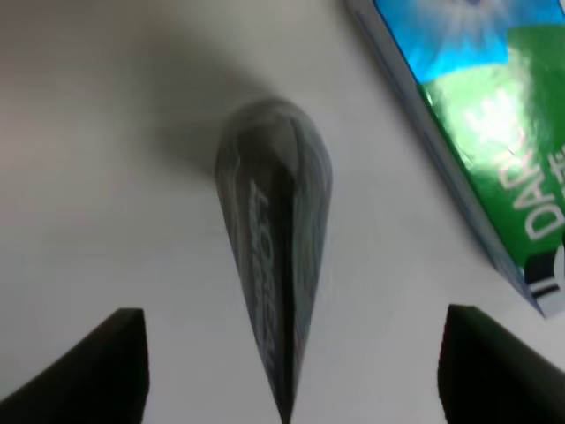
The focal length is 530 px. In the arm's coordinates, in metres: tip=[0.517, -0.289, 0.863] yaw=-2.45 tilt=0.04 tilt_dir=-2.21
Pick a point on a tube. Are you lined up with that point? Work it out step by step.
Tube: pixel (278, 255)
Spot straight below the gripper: (296, 311)
Error right in the picture ≈ -0.004 m
Error up in the picture ≈ 0.017 m
Picture right, in the arm's axes = (cos(yaw), sin(yaw)) = (cos(-2.45), sin(-2.45)) = (-0.770, -0.638)
Picture up, in the arm's axes = (-sin(yaw), cos(yaw)) = (0.638, -0.770)
Move = error right × picture right + error up × picture up = -0.004 × (-0.770, -0.638) + 0.017 × (0.638, -0.770) = (0.014, -0.011) m
New position = tip + move = (0.517, -0.289) + (0.014, -0.011) = (0.531, -0.300) m
Distance to move = √(0.014² + (-0.011)²) = 0.018 m
Lined up (within 0.02 m)? 0.018 < 0.02, so yes
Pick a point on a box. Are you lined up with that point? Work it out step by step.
Box: pixel (476, 124)
Spot straight below the gripper: (296, 311)
Error right in the picture ≈ 0.073 m
Error up in the picture ≈ 0.029 m
Picture right, in the arm's axes = (cos(yaw), sin(yaw)) = (cos(-2.45), sin(-2.45)) = (-0.770, -0.638)
Picture up, in the arm's axes = (-sin(yaw), cos(yaw)) = (0.638, -0.770)
Move = error right × picture right + error up × picture up = 0.073 × (-0.770, -0.638) + 0.029 × (0.638, -0.770) = (-0.038, -0.069) m
New position = tip + move = (0.517, -0.289) + (-0.038, -0.069) = (0.479, -0.358) m
Distance to move = √((-0.038)² + (-0.069)²) = 0.079 m
Lined up (within 0.02 m)? 0.079 ≥ 0.02, so no
